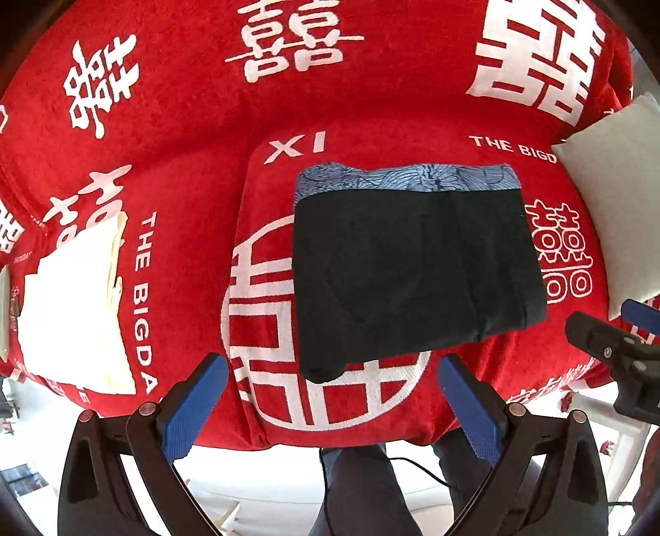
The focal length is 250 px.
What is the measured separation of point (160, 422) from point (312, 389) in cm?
24.8

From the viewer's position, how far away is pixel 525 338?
276 millimetres

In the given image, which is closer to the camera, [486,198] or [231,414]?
[486,198]

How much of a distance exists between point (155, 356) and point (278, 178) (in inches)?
12.94

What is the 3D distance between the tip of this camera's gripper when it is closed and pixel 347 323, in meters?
0.093

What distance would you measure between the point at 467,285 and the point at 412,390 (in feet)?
0.466

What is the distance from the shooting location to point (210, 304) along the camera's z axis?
12.92 inches

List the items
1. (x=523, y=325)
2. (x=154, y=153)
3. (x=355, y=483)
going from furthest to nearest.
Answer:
(x=154, y=153)
(x=355, y=483)
(x=523, y=325)

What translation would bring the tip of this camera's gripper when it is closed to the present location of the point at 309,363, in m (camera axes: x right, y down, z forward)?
(-0.021, 0.040, 0.094)

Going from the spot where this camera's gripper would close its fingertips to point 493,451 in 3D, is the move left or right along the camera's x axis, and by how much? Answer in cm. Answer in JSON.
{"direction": "right", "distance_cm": 5.2}

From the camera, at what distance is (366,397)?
0.932 ft

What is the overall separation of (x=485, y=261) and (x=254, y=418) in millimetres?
352

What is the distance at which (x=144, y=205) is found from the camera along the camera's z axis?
0.356 m

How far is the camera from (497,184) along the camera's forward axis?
0.765ft

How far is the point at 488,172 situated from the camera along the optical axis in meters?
0.235

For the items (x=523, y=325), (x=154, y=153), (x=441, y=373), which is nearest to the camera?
(x=441, y=373)

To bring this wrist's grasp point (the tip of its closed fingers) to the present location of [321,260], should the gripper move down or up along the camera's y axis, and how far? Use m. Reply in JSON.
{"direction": "up", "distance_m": 0.054}

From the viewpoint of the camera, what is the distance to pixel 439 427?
28.4 centimetres

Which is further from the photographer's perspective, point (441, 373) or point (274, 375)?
point (274, 375)

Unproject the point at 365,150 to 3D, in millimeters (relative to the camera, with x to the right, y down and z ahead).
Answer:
(49, -199, 350)

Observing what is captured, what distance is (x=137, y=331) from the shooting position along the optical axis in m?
0.304

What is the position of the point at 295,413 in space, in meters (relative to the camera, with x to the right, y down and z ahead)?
(-0.049, 0.172, 0.298)

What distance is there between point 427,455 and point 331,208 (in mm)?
907

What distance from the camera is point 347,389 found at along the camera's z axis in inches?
11.27

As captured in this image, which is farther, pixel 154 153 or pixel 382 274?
pixel 154 153

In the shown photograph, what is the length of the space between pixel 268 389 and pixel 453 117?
1.732 feet

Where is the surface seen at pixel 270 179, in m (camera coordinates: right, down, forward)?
(-0.097, -0.158, 0.364)
